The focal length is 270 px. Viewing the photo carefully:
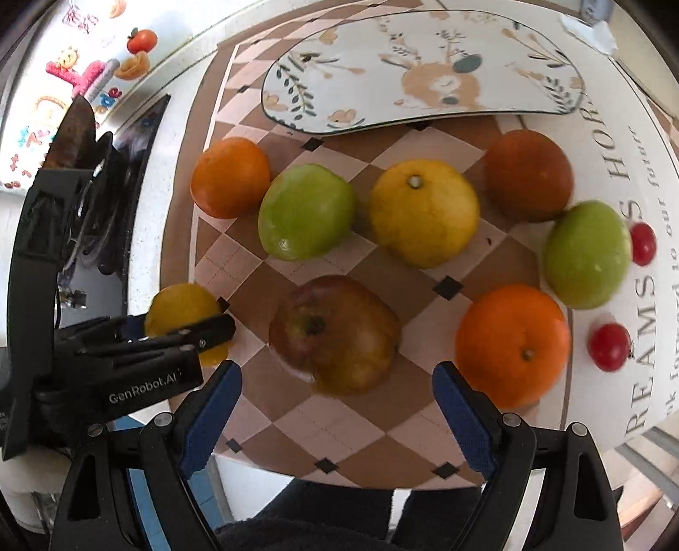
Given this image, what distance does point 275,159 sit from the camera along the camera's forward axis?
198mm

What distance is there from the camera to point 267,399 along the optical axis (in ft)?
0.565

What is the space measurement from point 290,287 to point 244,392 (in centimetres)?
8.8

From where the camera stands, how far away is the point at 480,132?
0.150 metres

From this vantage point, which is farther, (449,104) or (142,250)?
(142,250)

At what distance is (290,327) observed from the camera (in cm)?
11.9

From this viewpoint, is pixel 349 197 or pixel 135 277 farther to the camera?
pixel 135 277

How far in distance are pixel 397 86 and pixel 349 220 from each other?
12.5 cm

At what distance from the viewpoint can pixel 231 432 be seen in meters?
0.179

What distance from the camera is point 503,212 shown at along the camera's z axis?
0.442 ft

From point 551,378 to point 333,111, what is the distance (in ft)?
0.711

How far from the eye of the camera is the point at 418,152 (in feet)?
0.534

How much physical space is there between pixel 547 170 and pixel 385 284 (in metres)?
0.113

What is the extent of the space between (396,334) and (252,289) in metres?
0.110

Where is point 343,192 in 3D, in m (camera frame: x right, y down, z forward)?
(0.002, -0.044, 0.138)

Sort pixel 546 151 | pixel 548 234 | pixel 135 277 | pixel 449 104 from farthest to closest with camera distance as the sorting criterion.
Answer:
pixel 135 277 → pixel 449 104 → pixel 548 234 → pixel 546 151

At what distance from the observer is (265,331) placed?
0.179 meters

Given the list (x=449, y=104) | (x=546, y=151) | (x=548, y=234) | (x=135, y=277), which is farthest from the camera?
(x=135, y=277)

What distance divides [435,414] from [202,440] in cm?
12.8

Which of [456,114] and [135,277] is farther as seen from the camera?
[135,277]

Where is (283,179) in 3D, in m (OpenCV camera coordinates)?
(-0.030, -0.053, 0.139)

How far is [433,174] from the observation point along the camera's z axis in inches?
4.17

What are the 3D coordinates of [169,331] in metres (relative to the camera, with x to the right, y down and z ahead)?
(-0.107, 0.034, 0.143)
